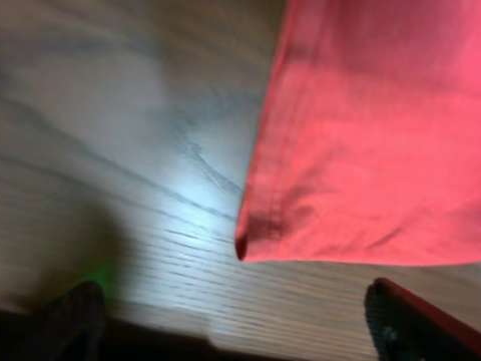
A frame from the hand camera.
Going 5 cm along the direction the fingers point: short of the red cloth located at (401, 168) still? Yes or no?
Yes.

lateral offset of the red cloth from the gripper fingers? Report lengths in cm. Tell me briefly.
Roughly 9.5 cm right for the red cloth.

